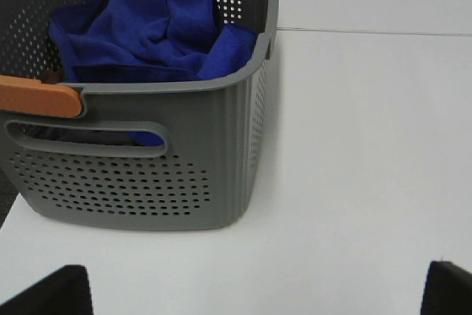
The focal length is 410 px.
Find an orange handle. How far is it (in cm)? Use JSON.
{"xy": [14, 94], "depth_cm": 27.6}
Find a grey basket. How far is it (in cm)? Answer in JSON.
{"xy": [190, 182], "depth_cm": 36.0}
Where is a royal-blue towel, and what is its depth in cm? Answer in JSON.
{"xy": [111, 40], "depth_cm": 52.6}
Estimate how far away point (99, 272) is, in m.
0.40
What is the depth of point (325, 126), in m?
0.54
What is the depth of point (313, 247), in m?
0.42
